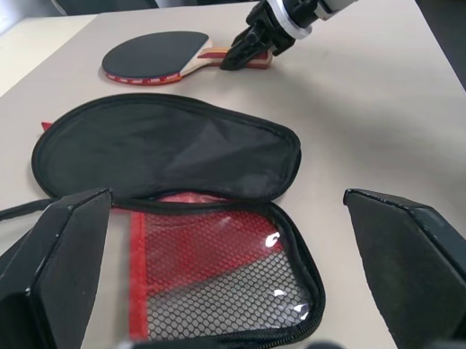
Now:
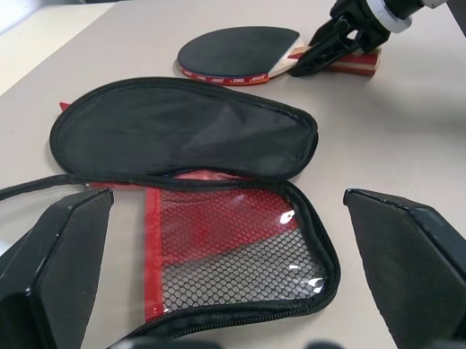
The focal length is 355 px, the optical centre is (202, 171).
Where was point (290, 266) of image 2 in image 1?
[275, 292]
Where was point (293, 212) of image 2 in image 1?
[278, 234]
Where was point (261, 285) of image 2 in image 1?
[247, 313]
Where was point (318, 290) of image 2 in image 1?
[303, 317]
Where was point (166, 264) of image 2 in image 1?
[151, 293]
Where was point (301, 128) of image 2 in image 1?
[284, 145]
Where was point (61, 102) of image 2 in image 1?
[43, 122]
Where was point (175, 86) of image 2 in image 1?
[157, 102]
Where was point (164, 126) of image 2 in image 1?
[147, 145]
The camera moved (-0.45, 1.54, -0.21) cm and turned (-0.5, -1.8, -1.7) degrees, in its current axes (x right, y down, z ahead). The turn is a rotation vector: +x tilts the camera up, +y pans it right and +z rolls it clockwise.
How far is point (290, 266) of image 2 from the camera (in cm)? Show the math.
Match in image 1: (275, 292)
Lens distortion: small
Corrected for the turn = (275, 292) rotated by (0.5, 1.8, 1.7) degrees = (283, 292)
Parallax in y = 292 − 266 = 26 px
Pixels from centre = 292 − 171 = 121 px
Depth = (focal length × move down − pixels from centre × move ahead) ÷ parallax = (355 × 1.54 − 121 × (-0.21)) ÷ 26 = (546.7 − (-25.41)) ÷ 26 = 572.11 ÷ 26 = 22.0 cm
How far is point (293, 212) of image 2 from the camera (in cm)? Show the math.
Match in image 1: (278, 234)
Lens distortion: small
Corrected for the turn = (278, 234) rotated by (0.5, 1.8, 1.7) degrees = (288, 234)
Parallax in y = 234 − 212 = 22 px
Pixels from centre = 234 − 171 = 63 px
Depth = (focal length × move down − pixels from centre × move ahead) ÷ parallax = (355 × 1.54 − 63 × (-0.21)) ÷ 22 = (546.7 − (-13.23)) ÷ 22 = 559.93 ÷ 22 = 25.5 cm
